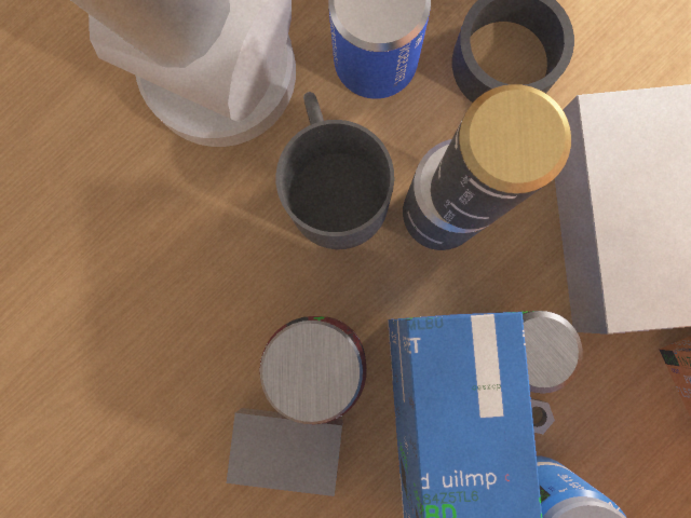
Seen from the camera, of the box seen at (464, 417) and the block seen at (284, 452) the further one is the block.
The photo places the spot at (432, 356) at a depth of 32.6 cm.
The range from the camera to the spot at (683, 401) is 53.8 cm.
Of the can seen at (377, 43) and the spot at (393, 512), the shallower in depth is the can seen at (377, 43).
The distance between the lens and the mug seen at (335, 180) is 55.9 cm.
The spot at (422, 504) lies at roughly 32.0 cm from the camera.
